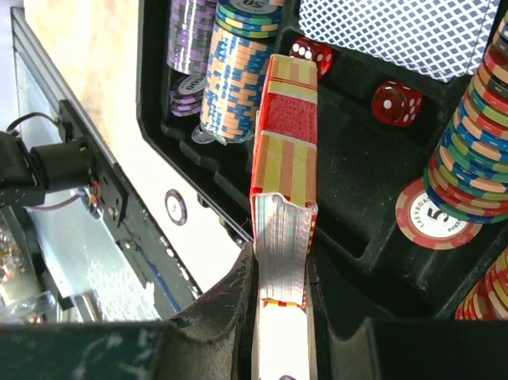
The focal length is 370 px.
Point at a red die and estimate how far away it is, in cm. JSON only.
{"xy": [396, 99], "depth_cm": 17.0}
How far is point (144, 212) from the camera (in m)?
0.447
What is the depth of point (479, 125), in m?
0.130
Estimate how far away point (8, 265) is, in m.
1.128
